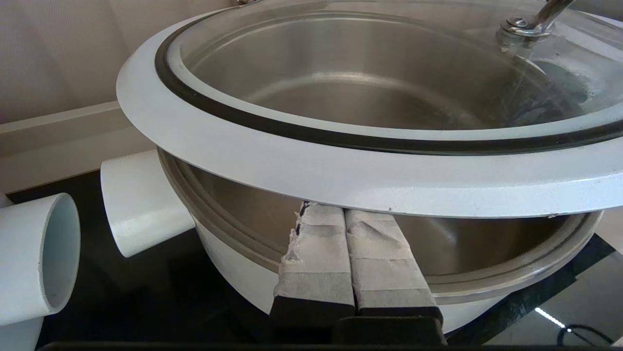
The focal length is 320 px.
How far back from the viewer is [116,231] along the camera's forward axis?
0.18 metres

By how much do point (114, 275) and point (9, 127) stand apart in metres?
0.24

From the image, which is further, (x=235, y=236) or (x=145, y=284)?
(x=145, y=284)

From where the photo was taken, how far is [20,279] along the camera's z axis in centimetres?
16.3

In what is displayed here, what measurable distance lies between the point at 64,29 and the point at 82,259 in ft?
0.82

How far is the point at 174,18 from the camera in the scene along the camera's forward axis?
1.218ft

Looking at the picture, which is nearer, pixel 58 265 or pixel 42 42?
pixel 58 265

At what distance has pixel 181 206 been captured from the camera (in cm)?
19.7

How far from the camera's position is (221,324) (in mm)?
237

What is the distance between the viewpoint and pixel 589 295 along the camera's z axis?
0.27 m

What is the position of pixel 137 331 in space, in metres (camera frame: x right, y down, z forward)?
(-0.128, 0.111, 0.230)

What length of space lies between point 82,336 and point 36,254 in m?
0.09

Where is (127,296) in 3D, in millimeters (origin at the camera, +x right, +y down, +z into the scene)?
(-145, 91, 245)

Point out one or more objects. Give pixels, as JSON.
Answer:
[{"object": "lid", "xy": [292, 161]}]

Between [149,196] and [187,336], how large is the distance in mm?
111

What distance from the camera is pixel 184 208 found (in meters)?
0.20

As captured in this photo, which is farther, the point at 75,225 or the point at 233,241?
the point at 75,225

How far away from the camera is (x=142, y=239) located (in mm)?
187
